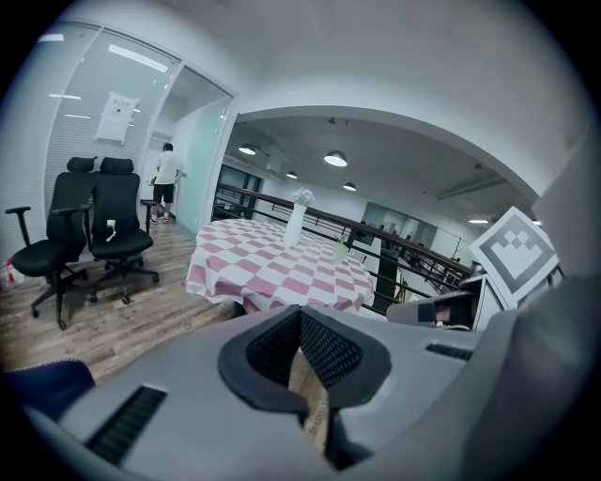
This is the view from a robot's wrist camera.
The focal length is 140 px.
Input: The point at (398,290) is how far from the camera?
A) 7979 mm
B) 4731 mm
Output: B)
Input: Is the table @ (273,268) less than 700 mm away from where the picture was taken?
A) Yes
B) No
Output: A)
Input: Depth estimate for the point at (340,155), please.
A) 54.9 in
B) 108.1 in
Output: B)
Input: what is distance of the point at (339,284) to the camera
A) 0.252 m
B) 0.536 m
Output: B)
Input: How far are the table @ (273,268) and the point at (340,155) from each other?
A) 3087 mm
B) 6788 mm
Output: A)
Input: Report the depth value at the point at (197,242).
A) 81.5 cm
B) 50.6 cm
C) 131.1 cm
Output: B)
